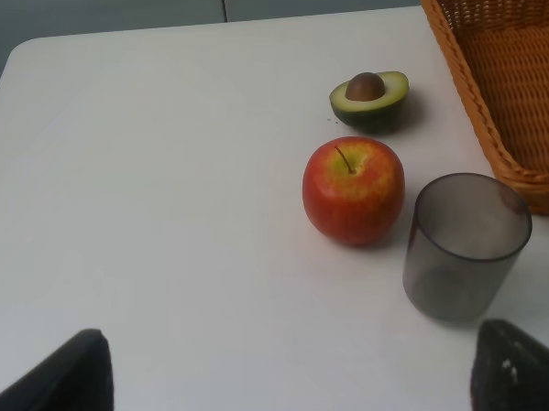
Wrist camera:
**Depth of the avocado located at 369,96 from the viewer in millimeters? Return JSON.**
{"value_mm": 498}

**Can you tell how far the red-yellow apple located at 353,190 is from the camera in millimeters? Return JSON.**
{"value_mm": 400}

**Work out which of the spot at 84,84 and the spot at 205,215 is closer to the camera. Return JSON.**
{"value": "spot at 205,215"}

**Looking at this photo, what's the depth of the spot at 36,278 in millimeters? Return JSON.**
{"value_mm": 442}

